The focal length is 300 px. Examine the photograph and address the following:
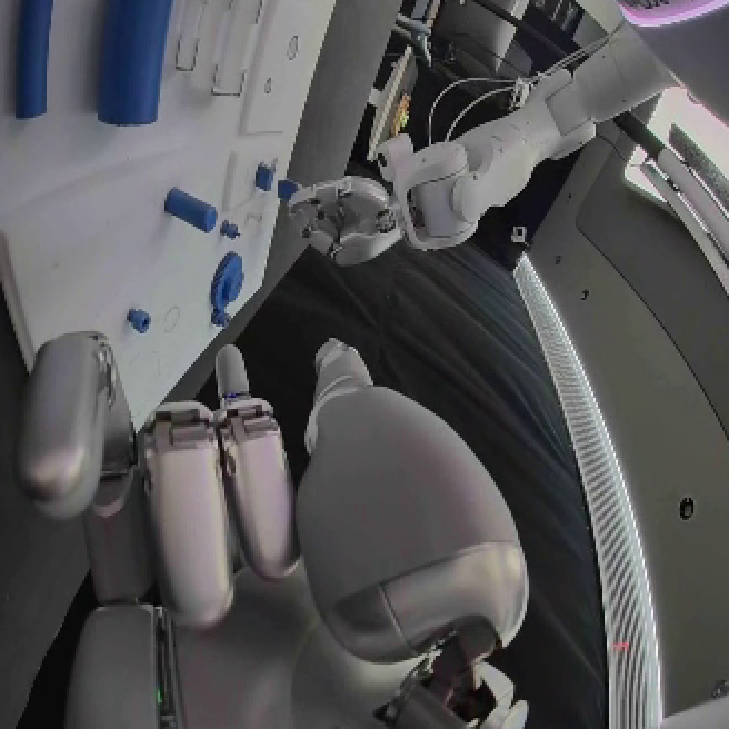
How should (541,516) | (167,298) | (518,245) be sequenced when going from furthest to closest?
1. (518,245)
2. (541,516)
3. (167,298)

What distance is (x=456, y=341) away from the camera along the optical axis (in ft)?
4.777

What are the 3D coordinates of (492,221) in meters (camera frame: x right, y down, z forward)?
(1.299, -1.139, 2.786)

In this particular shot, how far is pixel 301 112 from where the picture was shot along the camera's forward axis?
1.140 feet

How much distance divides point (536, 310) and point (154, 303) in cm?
270.5

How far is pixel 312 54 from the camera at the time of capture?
0.957 feet

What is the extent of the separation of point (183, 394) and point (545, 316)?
8.290 feet

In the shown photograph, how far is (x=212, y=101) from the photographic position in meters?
0.183

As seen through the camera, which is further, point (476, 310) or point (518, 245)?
point (518, 245)

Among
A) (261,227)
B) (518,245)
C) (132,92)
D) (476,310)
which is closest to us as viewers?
(132,92)

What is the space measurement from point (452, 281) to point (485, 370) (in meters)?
0.627

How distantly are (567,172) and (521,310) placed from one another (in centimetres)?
134.5

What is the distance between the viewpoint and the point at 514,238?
275.0 centimetres

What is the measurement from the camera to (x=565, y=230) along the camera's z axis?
224.9cm

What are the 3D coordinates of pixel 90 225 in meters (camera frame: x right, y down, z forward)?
(-0.145, -0.063, 0.112)

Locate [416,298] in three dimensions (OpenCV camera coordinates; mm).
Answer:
(262, -260, 1487)

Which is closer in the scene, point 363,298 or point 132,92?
point 132,92

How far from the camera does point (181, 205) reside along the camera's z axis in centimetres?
17.0

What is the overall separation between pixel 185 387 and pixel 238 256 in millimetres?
153

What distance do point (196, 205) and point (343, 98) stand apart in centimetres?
47.6

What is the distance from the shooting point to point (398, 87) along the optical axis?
56.74 inches

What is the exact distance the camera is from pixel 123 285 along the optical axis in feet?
0.513

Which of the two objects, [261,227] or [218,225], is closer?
[218,225]
